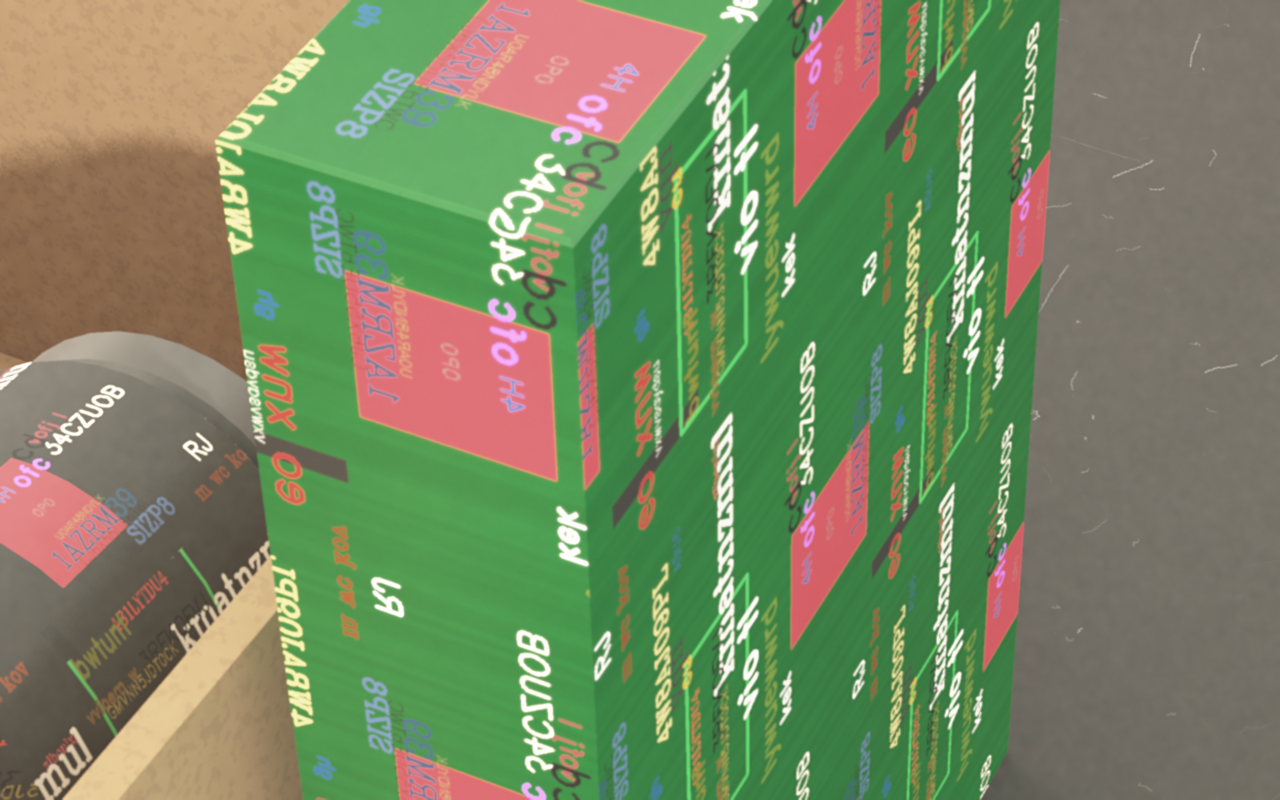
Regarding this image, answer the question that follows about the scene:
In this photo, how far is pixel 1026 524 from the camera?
79.8cm

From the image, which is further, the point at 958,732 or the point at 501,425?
the point at 958,732

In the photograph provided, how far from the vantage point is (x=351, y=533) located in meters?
0.50

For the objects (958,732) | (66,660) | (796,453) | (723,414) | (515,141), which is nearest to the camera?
(515,141)

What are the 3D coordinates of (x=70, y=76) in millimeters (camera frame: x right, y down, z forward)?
(-128, -73, 771)

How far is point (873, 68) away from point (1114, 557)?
0.932ft

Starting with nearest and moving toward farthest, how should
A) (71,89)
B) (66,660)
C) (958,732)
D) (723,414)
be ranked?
(723,414)
(66,660)
(958,732)
(71,89)

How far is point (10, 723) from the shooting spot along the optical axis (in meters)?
0.57

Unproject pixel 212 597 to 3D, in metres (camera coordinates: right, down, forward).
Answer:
(-0.077, 0.036, 0.619)

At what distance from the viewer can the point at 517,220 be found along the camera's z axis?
17.48 inches

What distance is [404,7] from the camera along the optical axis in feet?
1.58

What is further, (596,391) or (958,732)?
(958,732)

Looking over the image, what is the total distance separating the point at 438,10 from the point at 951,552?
212mm

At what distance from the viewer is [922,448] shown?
61.5 centimetres

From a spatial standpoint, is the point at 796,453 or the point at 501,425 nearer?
the point at 501,425

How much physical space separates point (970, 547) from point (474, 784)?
17.1 centimetres

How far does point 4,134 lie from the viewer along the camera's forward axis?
79.5 centimetres

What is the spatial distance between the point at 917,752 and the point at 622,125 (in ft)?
0.81

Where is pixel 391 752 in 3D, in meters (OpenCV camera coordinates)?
(-0.038, 0.054, 0.528)

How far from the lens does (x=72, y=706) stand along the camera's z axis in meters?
0.59

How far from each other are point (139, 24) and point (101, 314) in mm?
95

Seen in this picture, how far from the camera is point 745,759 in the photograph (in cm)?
57.2

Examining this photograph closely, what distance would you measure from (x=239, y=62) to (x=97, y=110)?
1.93 inches
